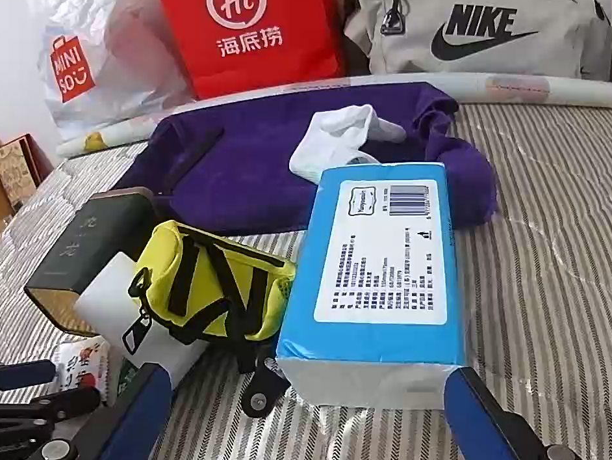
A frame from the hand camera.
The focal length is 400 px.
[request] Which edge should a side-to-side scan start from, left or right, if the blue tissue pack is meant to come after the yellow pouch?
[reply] Left
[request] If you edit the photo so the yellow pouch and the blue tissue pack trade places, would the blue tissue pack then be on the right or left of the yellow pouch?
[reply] Left
